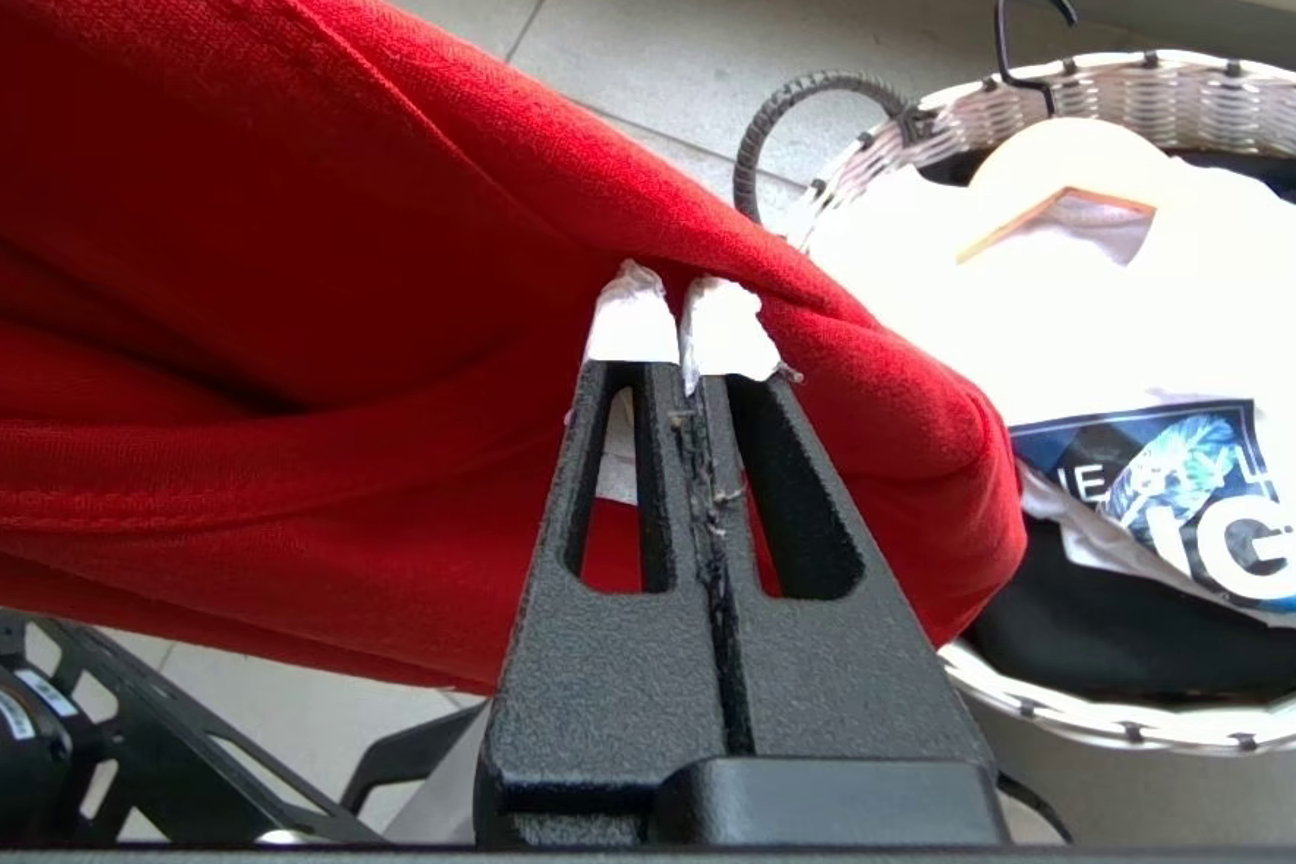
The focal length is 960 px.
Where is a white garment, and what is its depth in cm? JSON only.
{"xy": [1268, 444], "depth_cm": 43.7}
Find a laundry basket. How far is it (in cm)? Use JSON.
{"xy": [1204, 104], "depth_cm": 51.6}
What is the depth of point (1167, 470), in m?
0.45
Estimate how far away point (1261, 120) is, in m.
0.51
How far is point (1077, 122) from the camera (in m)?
0.52
